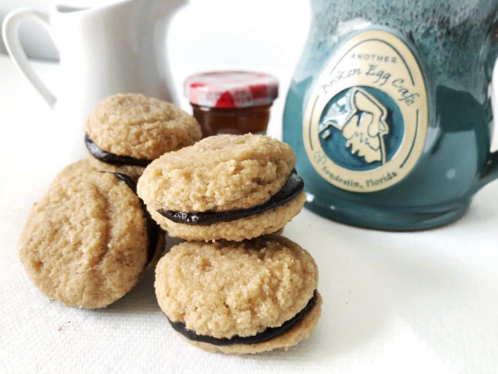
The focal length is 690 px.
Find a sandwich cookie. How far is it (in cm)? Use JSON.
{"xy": [223, 188], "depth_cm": 21.4}
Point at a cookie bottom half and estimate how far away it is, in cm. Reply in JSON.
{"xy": [234, 226], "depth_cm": 22.0}
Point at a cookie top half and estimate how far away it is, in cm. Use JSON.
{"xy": [235, 284], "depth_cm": 21.5}
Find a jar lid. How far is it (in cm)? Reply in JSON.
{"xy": [230, 89], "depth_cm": 33.3}
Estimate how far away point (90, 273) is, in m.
0.23
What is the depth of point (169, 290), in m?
0.22
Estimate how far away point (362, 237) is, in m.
0.29
